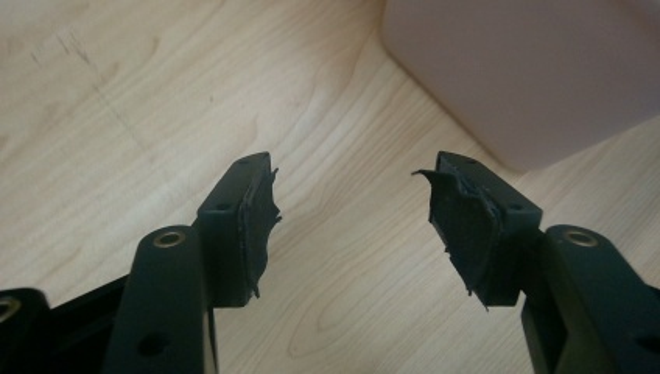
Depth check: is pixel [173, 240] in front of pixel [280, 95] from the camera's point of view? Reply YES or NO.
YES
How far from the camera would you say pixel [214, 240] is (m)? Digits only.
0.079
Less than 0.1 m from the camera: is that where pixel [143, 250] is? Reply YES or NO.
YES
Compute the depth of pixel [612, 275] in camera coordinates. (in m) Digits only.
0.061
